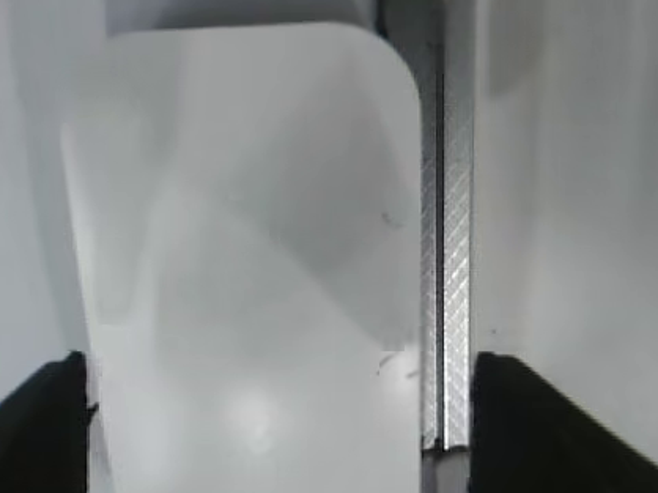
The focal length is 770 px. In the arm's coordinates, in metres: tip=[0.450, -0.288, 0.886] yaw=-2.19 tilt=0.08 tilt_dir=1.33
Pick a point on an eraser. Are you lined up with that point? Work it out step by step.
Eraser: at (254, 325)
Going straight down, the gripper lands at: (280, 343)
Offset right in the image ≈ -0.005 m
Offset up in the image ≈ 0.004 m
Image right, in the arm's axes = (cos(yaw), sin(yaw)) = (cos(-2.19), sin(-2.19)) = (-0.580, -0.814)
Image up, in the arm's axes = (-sin(yaw), cos(yaw)) = (0.814, -0.580)
Move = offset right * image right + offset up * image up = -0.005 * (-0.580, -0.814) + 0.004 * (0.814, -0.580) = (0.006, 0.002) m
Target = tip + move = (0.450, -0.288) + (0.006, 0.002) = (0.456, -0.286) m
Length of the move = sqrt(0.006^2 + 0.002^2) = 0.006 m
Lined up (within 0.02 m)? 0.006 < 0.02, so yes
